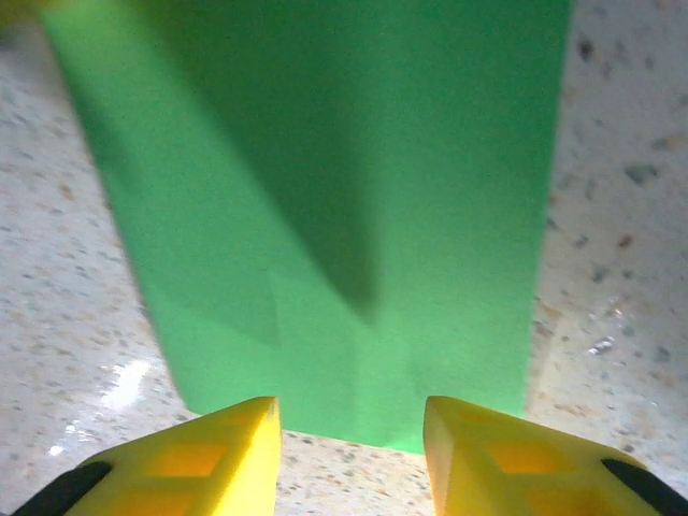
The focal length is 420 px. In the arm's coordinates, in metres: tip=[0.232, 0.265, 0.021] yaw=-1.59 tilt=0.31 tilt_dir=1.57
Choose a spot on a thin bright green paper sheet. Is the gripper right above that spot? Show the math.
Thin bright green paper sheet: pixel (326, 169)
Spot straight below the gripper: (367, 379)
Offset right in the image ≈ -0.009 m
Offset up in the image ≈ 0.053 m
Image right, in the arm's axes = (cos(yaw), sin(yaw)) = (cos(-1.59), sin(-1.59)) = (-0.019, -1.000)
Image up, in the arm's axes = (-sin(yaw), cos(yaw)) = (1.000, -0.019)
Move = offset right × image right + offset up × image up = -0.009 × (-0.019, -1.000) + 0.053 × (1.000, -0.019) = (0.053, 0.008) m
Target = tip + move = (0.232, 0.265) + (0.053, 0.008) = (0.285, 0.273) m
Distance to move = √(0.053² + 0.008²) = 0.054 m
Lined up (within 0.02 m)? 0.054 ≥ 0.02, so no
